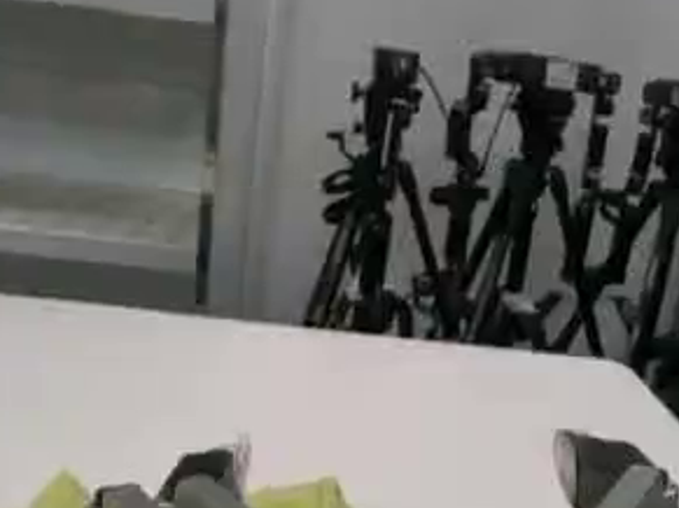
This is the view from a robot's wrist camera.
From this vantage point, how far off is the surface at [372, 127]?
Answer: 50.8 in
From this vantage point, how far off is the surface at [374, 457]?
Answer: 19.9 in
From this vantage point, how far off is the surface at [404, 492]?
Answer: 18.4 in
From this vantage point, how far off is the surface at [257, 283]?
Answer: 69.4 in
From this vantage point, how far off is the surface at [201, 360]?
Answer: 24.9 in
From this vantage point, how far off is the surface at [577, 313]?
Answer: 58.6 in
